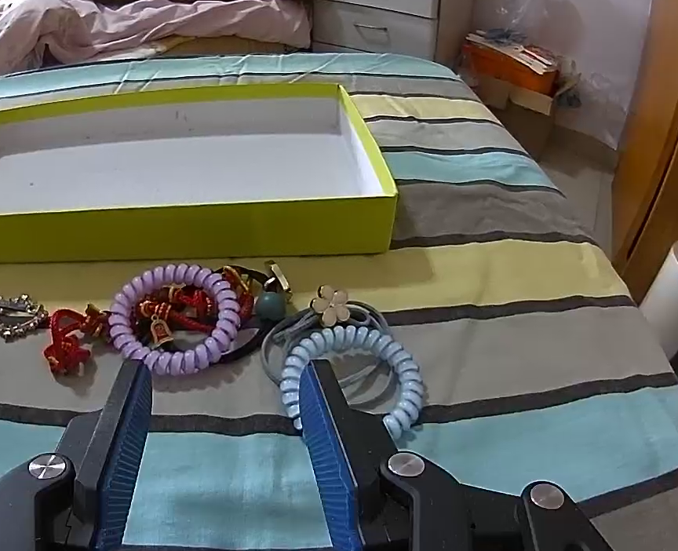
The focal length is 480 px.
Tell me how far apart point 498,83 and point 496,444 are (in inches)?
55.53

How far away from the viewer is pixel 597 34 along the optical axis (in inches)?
50.63

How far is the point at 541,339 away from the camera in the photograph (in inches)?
8.27

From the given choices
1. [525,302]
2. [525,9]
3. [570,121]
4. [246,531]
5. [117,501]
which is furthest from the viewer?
[570,121]

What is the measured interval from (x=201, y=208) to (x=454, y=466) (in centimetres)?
14.9

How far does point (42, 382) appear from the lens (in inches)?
6.44

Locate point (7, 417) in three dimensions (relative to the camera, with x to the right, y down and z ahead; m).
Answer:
(-0.123, 0.058, 0.148)

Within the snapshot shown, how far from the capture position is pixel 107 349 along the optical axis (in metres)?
0.181

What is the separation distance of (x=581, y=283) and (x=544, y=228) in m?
0.046

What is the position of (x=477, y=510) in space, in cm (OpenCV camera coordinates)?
(2.7, 4.2, 7.9)

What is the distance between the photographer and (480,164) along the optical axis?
0.321 m

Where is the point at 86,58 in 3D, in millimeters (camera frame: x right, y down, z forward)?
(-494, -447, 812)

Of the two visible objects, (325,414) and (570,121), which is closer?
(325,414)

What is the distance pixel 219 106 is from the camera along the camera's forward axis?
322mm

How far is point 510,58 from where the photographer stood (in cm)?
129.6

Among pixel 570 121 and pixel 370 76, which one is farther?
pixel 570 121

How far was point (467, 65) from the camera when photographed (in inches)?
53.65

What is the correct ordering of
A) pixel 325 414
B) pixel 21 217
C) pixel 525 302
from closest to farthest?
1. pixel 325 414
2. pixel 21 217
3. pixel 525 302

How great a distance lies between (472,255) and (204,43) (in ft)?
3.331

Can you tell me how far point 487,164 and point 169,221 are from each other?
0.723 feet

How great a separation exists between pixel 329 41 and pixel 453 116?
1084 mm

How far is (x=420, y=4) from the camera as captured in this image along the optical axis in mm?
1122

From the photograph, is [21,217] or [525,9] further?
[525,9]
